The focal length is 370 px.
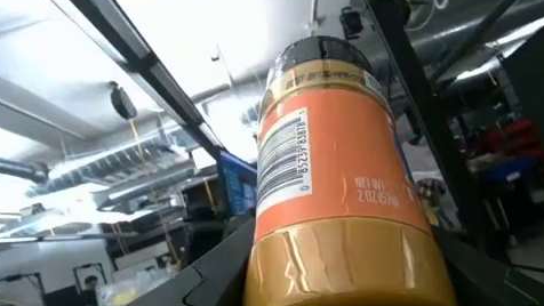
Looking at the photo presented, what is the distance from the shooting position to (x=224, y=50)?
364.9 cm

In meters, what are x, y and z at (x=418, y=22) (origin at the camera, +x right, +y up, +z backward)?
(1.618, 1.435, -4.013)

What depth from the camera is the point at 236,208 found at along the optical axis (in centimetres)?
111.5

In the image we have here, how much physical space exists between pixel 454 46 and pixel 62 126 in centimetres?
449.2

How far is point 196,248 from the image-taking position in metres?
0.26

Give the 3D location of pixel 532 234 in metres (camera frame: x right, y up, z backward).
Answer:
(2.772, -0.865, -3.635)

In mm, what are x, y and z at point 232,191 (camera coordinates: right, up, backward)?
(-118, -119, -1151)

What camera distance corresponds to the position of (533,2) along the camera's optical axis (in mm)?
3914

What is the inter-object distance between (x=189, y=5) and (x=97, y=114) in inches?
72.39

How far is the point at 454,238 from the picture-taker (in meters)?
0.09

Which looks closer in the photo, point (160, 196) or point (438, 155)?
point (438, 155)

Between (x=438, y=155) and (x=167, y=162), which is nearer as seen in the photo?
(x=438, y=155)

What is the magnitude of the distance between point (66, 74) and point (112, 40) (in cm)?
152.5

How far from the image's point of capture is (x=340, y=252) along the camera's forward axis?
68 mm

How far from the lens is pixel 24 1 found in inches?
101.82

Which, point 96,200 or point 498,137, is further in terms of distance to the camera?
point 96,200

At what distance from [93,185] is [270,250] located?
509.4cm

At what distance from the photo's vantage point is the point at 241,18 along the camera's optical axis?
10.812 ft

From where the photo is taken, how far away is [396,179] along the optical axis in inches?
3.37

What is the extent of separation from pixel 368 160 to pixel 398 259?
0.092 feet

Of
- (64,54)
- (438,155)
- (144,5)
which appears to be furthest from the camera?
(64,54)

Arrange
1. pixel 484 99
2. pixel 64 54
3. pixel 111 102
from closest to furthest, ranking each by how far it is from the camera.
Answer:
pixel 64 54
pixel 111 102
pixel 484 99

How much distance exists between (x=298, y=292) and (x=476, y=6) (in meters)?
4.79
